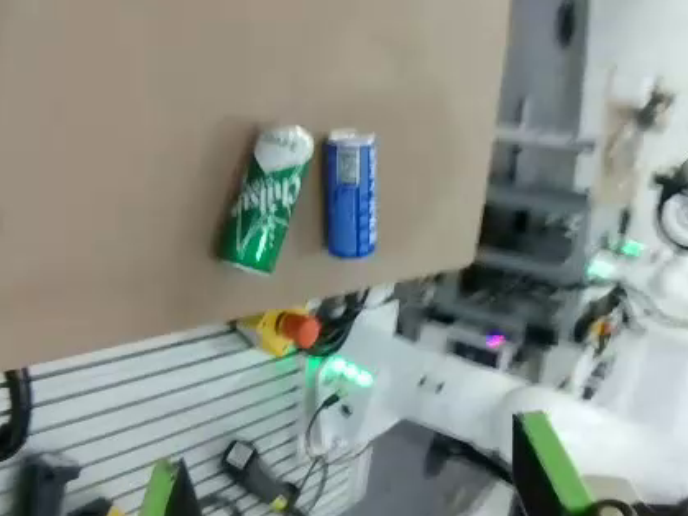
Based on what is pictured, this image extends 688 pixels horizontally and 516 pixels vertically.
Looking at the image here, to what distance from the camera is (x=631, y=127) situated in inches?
102.81

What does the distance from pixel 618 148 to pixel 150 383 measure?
2415 mm

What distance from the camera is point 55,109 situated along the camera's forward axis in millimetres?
375

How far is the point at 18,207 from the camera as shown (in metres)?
0.369

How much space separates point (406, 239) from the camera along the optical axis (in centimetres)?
80.6

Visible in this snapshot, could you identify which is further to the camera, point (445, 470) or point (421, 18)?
point (445, 470)

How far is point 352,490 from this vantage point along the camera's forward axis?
108.6 centimetres

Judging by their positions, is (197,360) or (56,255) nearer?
(56,255)

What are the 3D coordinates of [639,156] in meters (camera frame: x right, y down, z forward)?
(1.558, -0.534, 2.853)

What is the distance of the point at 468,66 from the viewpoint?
84.5cm

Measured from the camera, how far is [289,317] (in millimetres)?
715

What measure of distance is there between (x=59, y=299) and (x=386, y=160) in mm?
437

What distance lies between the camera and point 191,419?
0.718 m

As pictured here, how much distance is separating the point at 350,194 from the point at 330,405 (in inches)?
14.96

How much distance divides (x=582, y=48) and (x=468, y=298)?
247.7cm

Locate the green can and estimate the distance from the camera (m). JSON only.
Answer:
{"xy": [265, 199], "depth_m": 0.509}

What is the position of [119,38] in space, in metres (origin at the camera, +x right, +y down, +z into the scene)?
(-0.166, -0.163, 0.401)

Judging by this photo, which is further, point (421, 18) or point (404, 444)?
point (404, 444)
